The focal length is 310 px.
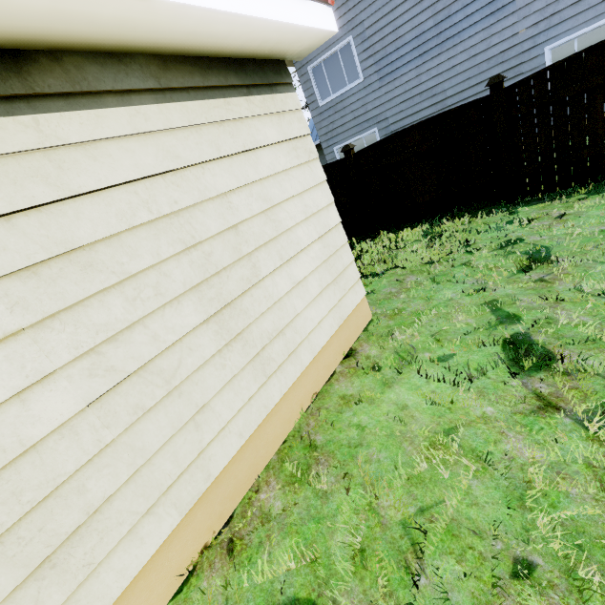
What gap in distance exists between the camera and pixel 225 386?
2.32 meters

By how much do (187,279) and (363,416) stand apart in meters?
1.84

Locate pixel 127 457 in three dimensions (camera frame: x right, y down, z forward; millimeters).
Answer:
(-1019, 903, 1785)

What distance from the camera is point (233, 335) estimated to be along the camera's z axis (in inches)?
93.9

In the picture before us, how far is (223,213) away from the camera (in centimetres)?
239

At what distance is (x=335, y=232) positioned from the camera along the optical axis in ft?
11.7

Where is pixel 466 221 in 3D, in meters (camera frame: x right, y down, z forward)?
(3.22, -1.59, 5.98)

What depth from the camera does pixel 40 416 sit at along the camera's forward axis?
1.51 metres

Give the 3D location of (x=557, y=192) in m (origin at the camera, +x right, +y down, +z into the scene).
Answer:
(4.70, -2.03, 5.59)

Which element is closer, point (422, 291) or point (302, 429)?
point (302, 429)

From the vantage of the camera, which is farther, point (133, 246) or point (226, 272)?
point (226, 272)

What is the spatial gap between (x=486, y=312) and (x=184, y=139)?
3.28 metres

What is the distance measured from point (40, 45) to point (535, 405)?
12.0 feet

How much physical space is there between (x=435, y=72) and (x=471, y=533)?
40.5 feet

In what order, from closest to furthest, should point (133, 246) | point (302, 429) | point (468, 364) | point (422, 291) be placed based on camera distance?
point (133, 246) < point (468, 364) < point (302, 429) < point (422, 291)

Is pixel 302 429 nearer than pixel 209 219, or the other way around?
pixel 209 219

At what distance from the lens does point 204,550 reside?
2094 mm

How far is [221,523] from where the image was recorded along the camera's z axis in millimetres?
2246

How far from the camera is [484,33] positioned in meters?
8.74

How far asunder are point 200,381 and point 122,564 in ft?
3.49

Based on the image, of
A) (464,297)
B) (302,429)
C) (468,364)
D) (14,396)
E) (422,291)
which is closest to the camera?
(14,396)

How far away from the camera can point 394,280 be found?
4.93 meters

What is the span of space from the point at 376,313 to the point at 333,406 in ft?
5.56
